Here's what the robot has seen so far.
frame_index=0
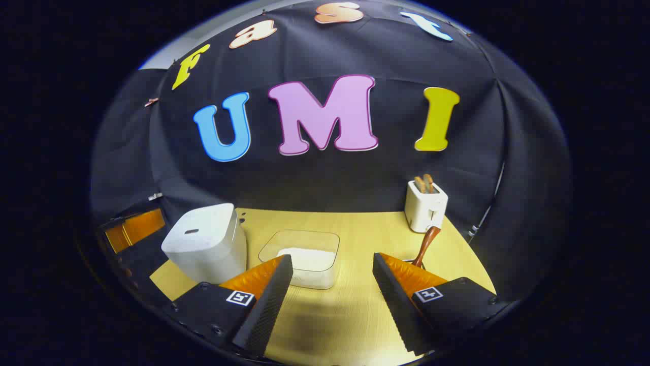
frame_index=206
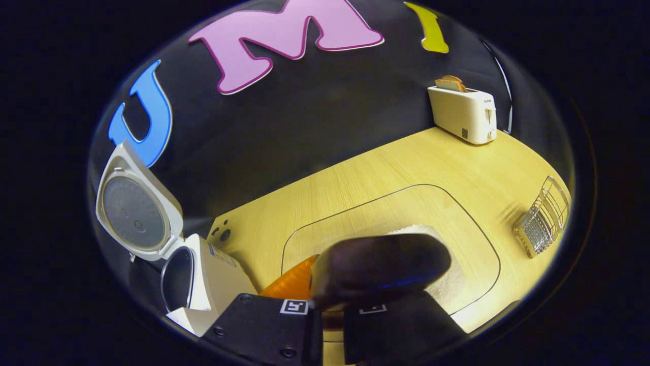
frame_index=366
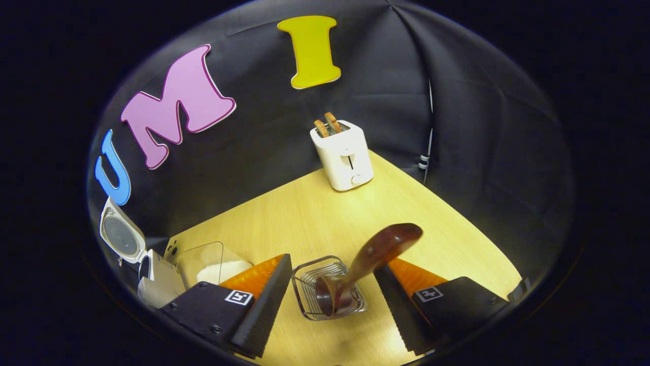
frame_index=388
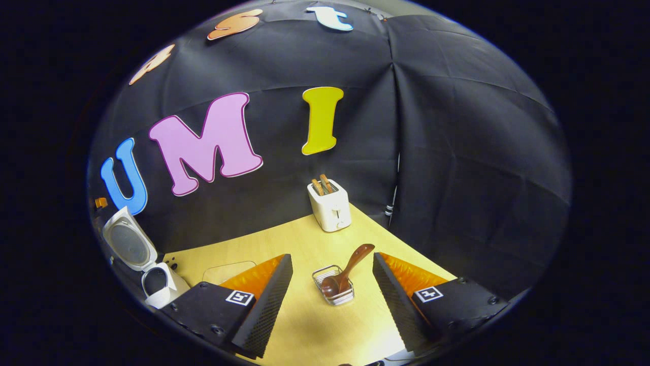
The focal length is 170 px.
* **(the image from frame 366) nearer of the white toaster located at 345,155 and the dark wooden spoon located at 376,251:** The dark wooden spoon.
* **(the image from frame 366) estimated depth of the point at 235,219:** 51 centimeters.
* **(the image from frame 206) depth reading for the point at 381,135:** 43 centimeters.
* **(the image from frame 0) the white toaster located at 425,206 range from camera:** 48 centimeters.
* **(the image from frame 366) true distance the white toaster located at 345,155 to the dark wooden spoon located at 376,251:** 32 centimeters.
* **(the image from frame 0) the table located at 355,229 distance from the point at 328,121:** 47 centimeters.
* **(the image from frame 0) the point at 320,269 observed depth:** 41 centimeters.
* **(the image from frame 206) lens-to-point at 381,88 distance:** 31 centimeters.
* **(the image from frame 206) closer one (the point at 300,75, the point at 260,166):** The point at 300,75.
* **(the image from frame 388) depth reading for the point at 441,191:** 54 centimeters.
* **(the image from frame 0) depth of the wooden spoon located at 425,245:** 30 centimeters.
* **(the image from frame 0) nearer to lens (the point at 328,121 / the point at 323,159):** The point at 328,121.
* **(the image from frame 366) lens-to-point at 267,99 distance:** 36 centimeters.
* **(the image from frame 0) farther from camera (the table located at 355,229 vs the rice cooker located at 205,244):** The table.
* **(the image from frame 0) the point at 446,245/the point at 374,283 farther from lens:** The point at 446,245.
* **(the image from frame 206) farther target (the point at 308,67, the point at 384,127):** The point at 384,127.
